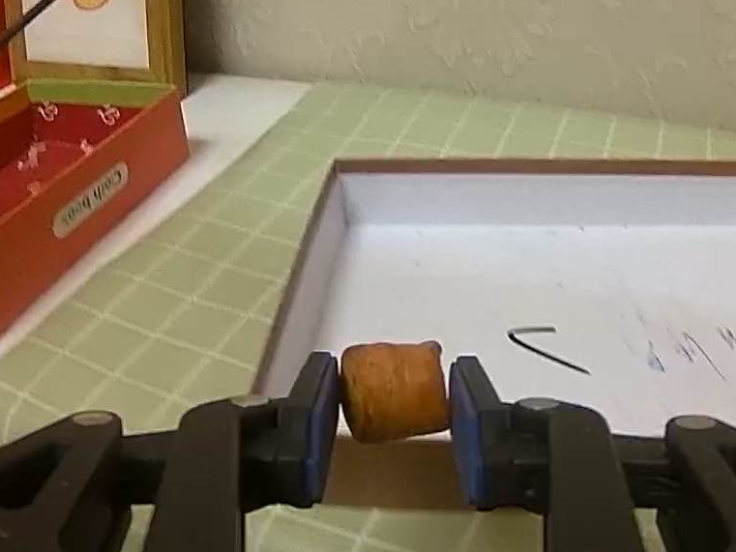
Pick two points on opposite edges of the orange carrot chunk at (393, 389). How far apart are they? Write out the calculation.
Real span ≈ 2.0 cm
Opposite edges: (387, 342), (400, 440)
Span in the image = √((400 − 387)² + (440 − 342)²) = 99 px
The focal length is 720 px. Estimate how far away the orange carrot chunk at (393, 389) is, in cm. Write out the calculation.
Depth = focal length × real span / span in the image = 720 × 2.0 / 99 = 14.5 cm
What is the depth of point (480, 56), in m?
0.613
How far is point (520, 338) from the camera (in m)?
0.347
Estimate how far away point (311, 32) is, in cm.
66.1
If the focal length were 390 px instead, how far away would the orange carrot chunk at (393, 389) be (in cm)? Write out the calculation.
Depth = focal length × real span / span in the image = 390 × 2.0 / 99 = 7.9 cm
